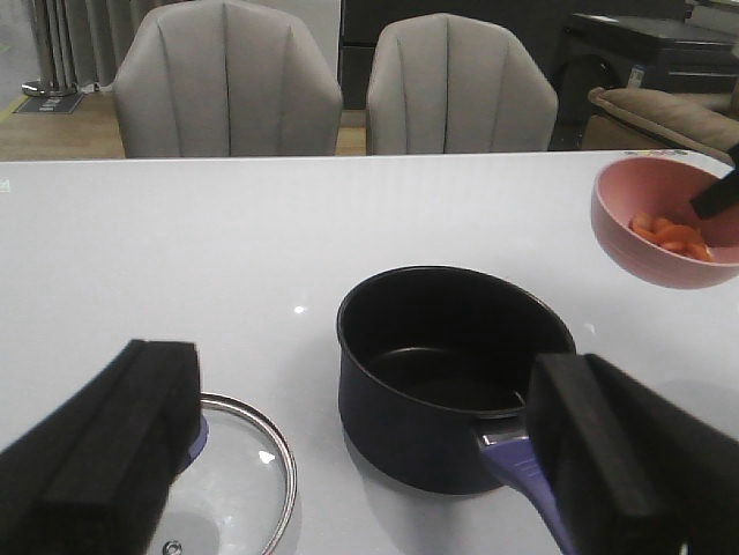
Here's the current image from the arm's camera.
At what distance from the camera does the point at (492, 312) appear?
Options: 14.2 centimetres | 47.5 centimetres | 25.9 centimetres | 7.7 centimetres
47.5 centimetres
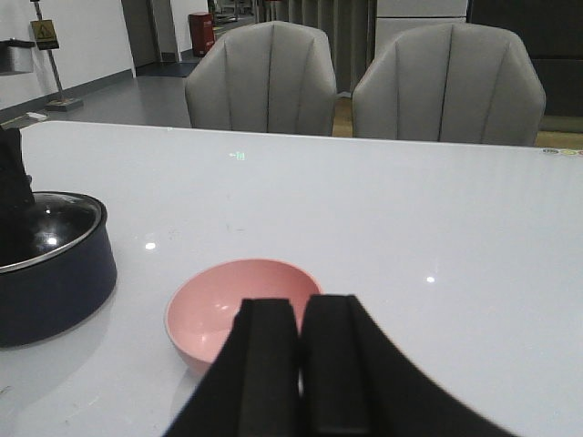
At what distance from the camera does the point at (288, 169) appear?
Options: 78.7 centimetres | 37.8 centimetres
78.7 centimetres
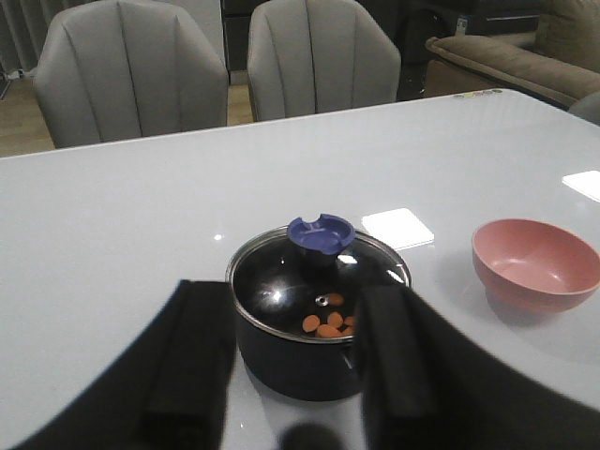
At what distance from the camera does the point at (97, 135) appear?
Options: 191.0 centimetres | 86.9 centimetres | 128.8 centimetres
128.8 centimetres
